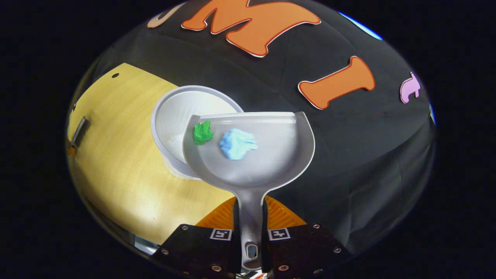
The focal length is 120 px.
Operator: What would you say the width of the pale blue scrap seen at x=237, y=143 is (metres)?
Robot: about 0.050 m
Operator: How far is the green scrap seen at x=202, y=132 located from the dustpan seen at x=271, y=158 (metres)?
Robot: about 0.103 m
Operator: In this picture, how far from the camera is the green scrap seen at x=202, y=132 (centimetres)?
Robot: about 16.5 cm
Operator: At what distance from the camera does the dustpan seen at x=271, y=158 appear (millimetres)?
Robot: about 164 mm
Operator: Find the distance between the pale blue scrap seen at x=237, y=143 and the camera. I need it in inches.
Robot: about 6.4 in
